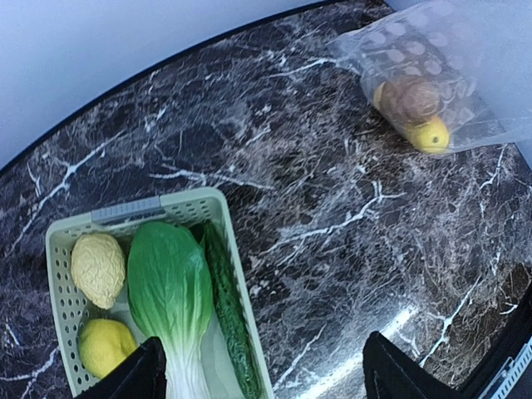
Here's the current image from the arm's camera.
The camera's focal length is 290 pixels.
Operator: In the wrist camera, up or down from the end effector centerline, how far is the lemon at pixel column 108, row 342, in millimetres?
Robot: down by 147mm
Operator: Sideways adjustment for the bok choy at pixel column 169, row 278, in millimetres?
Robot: left by 91mm
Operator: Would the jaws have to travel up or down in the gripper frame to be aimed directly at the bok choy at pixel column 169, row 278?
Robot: down
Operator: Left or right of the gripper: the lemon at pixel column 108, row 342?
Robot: left
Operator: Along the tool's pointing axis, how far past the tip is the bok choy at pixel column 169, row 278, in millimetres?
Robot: about 146mm
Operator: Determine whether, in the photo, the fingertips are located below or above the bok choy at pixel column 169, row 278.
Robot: below
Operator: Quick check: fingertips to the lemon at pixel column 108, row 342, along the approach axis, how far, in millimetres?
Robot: about 98mm
